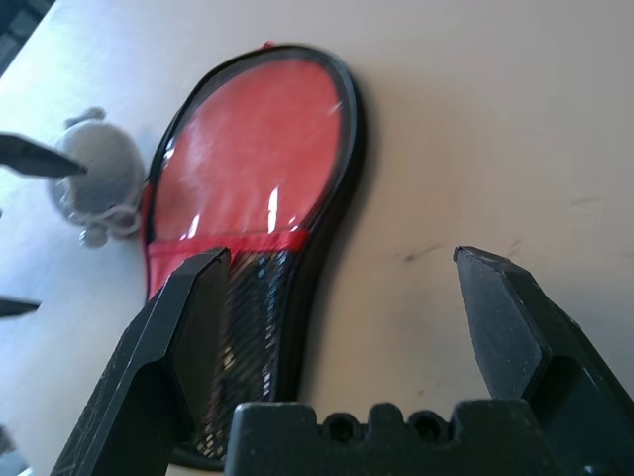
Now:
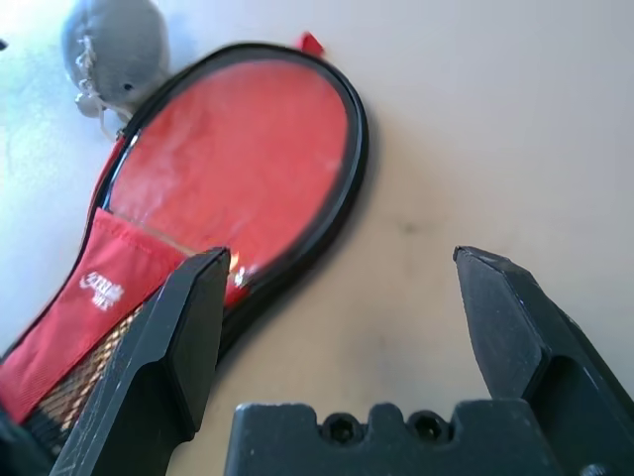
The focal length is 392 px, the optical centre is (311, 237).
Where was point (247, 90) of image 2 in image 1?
[219, 179]
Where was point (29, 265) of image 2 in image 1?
[56, 406]
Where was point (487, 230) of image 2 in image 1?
hidden
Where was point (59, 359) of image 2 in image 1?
out of view
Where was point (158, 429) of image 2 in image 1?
on the gripper
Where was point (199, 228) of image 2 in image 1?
hidden
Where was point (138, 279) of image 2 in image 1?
hidden
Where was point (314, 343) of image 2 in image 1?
hidden
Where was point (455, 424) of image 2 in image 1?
on the gripper
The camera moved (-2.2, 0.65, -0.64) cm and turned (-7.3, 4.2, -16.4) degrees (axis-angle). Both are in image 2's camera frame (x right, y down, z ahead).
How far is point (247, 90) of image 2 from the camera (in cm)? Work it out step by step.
Same point in image 1: (219, 179)
Lens distortion: small
With the camera's turn undone = (219, 179) rotated by (7.3, -4.2, 16.4) degrees = (214, 96)
Parallax in x = 214 - 247 = -33 px
Pixels from centre = 214 - 311 = -97 px
Depth = (focal length × move right - pixels from centre × move ahead) / parallax = (392 × (-2.2) - (-97) × (-0.64)) / (-33) = (-862.4 - 62.08) / (-33) = -924.48 / (-33) = 28.0 cm
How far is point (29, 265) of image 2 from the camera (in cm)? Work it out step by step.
Same point in image 1: (56, 406)
Lens distortion: small
With the camera's turn undone = (56, 406) rotated by (7.3, -4.2, 16.4) degrees = (-9, 275)
Parallax in x = -9 - 29 = -38 px
Pixels from centre = -9 - 311 = -320 px
Depth = (focal length × move right - pixels from centre × move ahead) / parallax = (392 × (-2.2) - (-320) × (-0.64)) / (-38) = (-862.4 - 204.8) / (-38) = -1067.2 / (-38) = 28.1 cm
